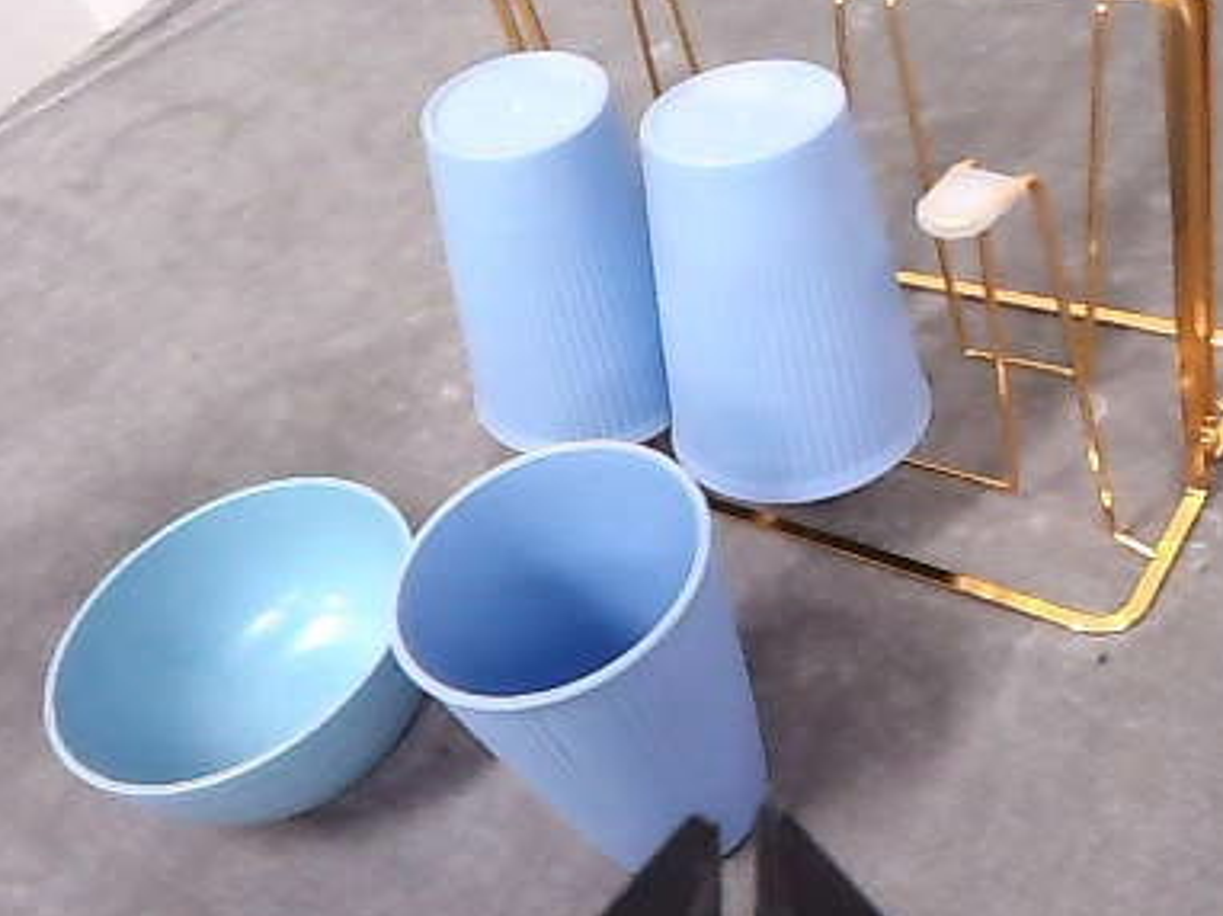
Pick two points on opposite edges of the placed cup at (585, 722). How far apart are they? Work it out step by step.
Actual size ≈ 11.5 cm
Endpoints: (522, 457), (619, 865)
Size in pixels = √((619 − 522)² + (865 − 457)²) = 419 px
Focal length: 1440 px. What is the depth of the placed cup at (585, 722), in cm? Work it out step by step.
Depth = focal length × actual size / size in pixels = 1440 × 11.5 / 419 = 39.5 cm
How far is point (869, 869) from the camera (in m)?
0.392
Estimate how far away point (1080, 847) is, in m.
0.379
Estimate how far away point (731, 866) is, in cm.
40.5
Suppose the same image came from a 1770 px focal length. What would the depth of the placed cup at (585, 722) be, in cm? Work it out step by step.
Depth = focal length × actual size / size in pixels = 1770 × 11.5 / 419 = 48.6 cm
